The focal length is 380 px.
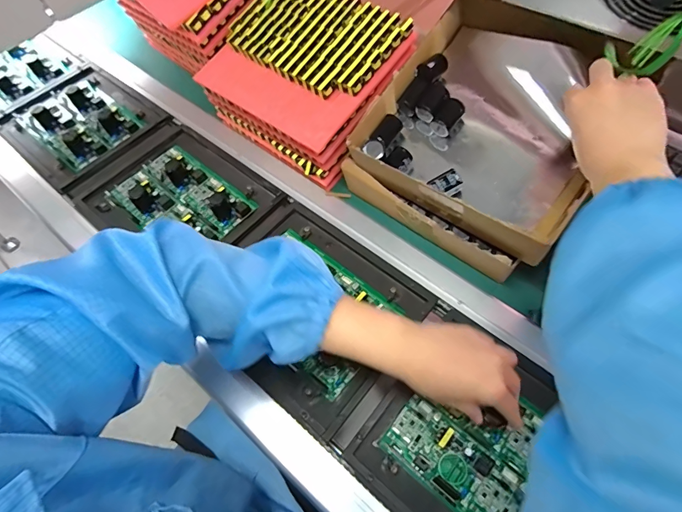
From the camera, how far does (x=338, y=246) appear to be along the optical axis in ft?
1.896

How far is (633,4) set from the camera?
335mm

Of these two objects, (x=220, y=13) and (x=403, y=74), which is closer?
(x=403, y=74)

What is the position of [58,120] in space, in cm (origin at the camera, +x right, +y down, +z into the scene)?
(-53.4, -25.6, 72.6)

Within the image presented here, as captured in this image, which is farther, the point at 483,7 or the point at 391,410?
the point at 483,7

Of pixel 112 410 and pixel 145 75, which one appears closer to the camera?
pixel 112 410

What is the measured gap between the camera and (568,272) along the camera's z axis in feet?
0.957

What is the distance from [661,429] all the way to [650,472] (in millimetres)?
24

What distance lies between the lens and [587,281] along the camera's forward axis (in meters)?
0.275

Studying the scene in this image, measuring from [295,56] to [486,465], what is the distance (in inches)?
23.15

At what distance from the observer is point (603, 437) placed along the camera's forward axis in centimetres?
22.2

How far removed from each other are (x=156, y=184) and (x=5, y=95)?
1.535 ft

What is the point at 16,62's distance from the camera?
0.821 m

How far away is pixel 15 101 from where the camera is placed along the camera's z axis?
782 millimetres

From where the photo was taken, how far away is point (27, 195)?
2.631 ft

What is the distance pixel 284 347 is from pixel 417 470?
0.221 meters

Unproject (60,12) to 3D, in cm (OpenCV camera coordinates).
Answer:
(-51.7, -44.7, 70.9)

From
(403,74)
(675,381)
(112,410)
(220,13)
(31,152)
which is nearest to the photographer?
(675,381)

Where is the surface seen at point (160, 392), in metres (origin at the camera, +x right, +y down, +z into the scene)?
(-0.575, 0.434, 1.213)

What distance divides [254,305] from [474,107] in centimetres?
42.1

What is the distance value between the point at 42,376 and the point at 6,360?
0.069ft

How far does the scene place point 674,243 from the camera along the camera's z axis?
24.5 cm

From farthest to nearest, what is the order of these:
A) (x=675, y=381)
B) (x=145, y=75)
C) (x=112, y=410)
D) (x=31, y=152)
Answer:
(x=145, y=75) > (x=31, y=152) > (x=112, y=410) > (x=675, y=381)
